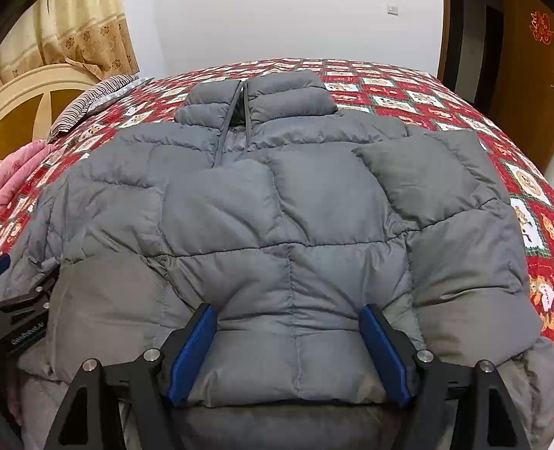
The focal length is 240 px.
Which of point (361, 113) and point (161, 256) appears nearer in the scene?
point (161, 256)

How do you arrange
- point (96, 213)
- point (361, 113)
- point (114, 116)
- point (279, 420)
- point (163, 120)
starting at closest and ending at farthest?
point (279, 420)
point (96, 213)
point (361, 113)
point (163, 120)
point (114, 116)

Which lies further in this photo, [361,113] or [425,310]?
[361,113]

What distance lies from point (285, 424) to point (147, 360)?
0.191 feet

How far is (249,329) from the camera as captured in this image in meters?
0.10

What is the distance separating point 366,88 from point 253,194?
0.45 metres

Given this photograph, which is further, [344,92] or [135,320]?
[344,92]

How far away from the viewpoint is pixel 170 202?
5.80 inches

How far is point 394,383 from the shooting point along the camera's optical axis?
0.06 meters

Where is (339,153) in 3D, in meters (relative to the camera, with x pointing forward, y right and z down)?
(0.168, 0.046, -0.054)

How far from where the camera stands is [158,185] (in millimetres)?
171

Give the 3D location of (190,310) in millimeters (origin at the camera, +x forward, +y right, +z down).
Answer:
(102, -42, 40)

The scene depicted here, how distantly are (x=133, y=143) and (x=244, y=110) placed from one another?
0.422 ft

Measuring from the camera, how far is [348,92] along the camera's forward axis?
396mm

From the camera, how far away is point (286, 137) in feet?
0.67

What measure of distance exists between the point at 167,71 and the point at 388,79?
216.7cm

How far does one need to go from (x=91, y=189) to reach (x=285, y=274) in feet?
0.63

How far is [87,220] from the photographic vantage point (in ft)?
0.46

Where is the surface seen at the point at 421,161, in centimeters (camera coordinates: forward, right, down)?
(13.6, 9.8, -4.6)

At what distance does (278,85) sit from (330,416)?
28.8cm

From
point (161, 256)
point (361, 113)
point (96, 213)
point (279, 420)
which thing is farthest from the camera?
point (361, 113)

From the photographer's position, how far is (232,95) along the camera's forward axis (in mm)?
238

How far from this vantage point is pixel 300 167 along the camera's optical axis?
152mm
